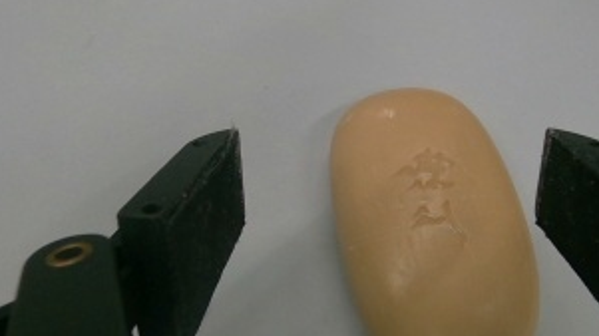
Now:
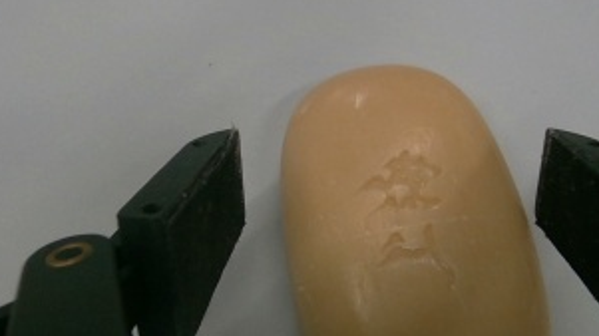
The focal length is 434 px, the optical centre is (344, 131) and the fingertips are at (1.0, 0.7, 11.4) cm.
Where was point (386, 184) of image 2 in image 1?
[414, 171]
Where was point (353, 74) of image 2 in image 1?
[383, 94]
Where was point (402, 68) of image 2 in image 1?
[423, 89]
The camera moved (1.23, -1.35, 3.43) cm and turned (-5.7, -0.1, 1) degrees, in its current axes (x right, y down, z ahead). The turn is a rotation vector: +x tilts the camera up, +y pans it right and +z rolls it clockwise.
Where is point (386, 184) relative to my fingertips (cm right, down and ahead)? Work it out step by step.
In image 1: (414, 171)
Lens distortion: small
Without the rotation = (414, 171) rotated by (5.7, 0.1, -1) degrees = (415, 126)
Shift in y = 126 - 184 = -58 px
Pixels from centre = 126 - 131 = -5 px
Depth = (focal length * move down - pixels from centre * move ahead) / shift = (434 * (-1.35) - (-5) * 3.43) / (-58) = (-585.9 - (-17.15)) / (-58) = -568.75 / (-58) = 9.8 cm
Right of the camera = (x - centre x) * depth / focal length = (386 - 344) * 9.8 / 434 = 0.9 cm
Down from the camera = (y - centre y) * depth / focal length = (184 - 131) * 9.8 / 434 = 1.2 cm
From the fingertips = (right, down, depth) - fingertips = (0.9, 1.2, 9.8) - (1.0, 0.7, 11.4) = (-0.1, 0.5, -1.6) cm
Would the fingertips close on that exact spot? yes
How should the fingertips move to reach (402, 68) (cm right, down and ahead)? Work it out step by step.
In image 1: (423, 89)
Lens distortion: small
Without the rotation = (423, 89) rotated by (5.7, 0.1, -1) degrees = (424, 43)
Shift in y = 43 - 68 = -25 px
Pixels from centre = 43 - 131 = -88 px
Depth = (focal length * move down - pixels from centre * move ahead) / shift = (434 * (-1.35) - (-88) * 3.43) / (-25) = (-585.9 - (-301.84)) / (-25) = -284.06 / (-25) = 11.4 cm
Right of the camera = (x - centre x) * depth / focal length = (402 - 344) * 11.4 / 434 = 1.5 cm
Down from the camera = (y - centre y) * depth / focal length = (68 - 131) * 11.4 / 434 = -1.7 cm
From the fingertips = (right, down, depth) - fingertips = (1.5, -1.7, 11.4) - (1.0, 0.7, 11.4) = (0.5, -2.4, 0.0) cm
Would the fingertips close on that exact spot? no
